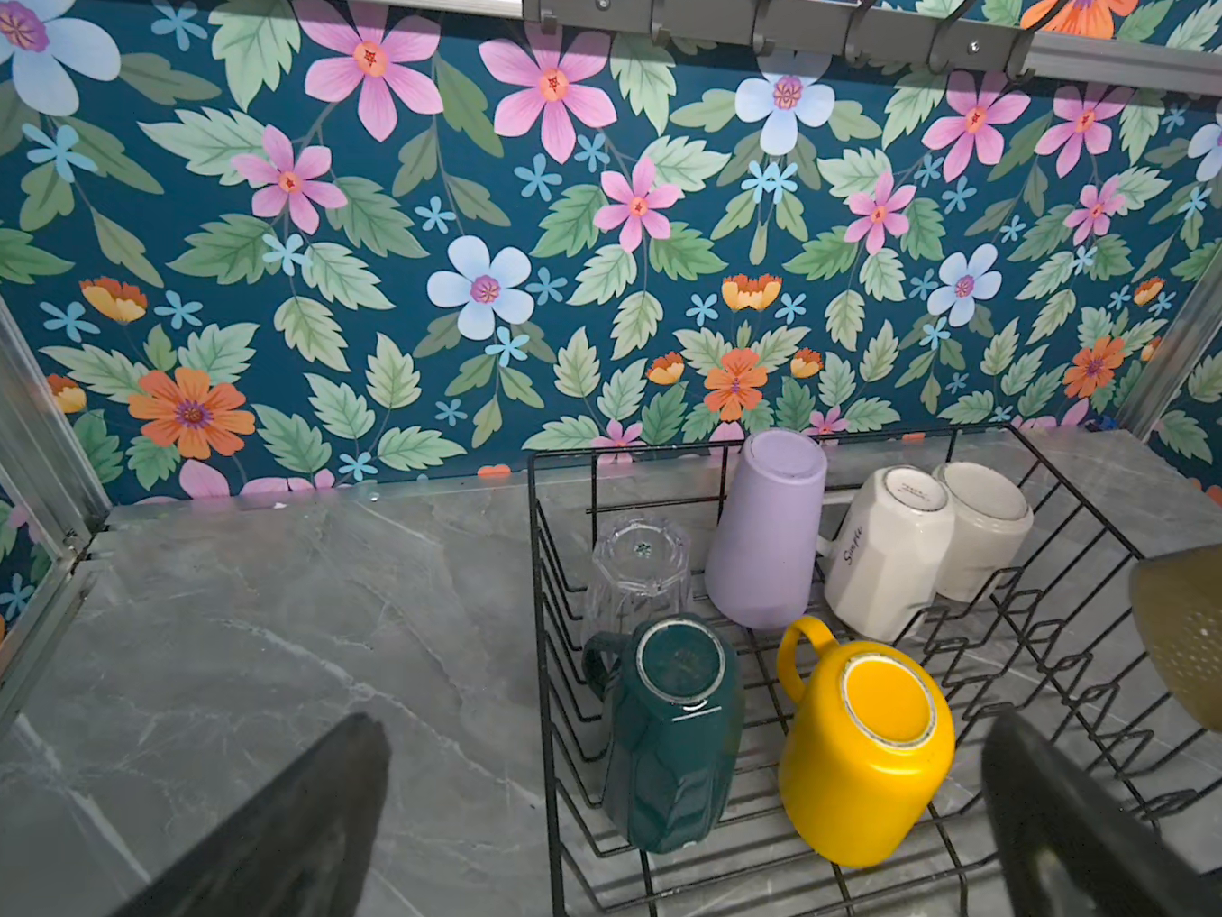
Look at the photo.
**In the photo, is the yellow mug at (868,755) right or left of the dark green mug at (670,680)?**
right

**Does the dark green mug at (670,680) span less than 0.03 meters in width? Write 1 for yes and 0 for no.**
0

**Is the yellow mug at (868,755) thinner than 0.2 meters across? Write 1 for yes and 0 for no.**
1

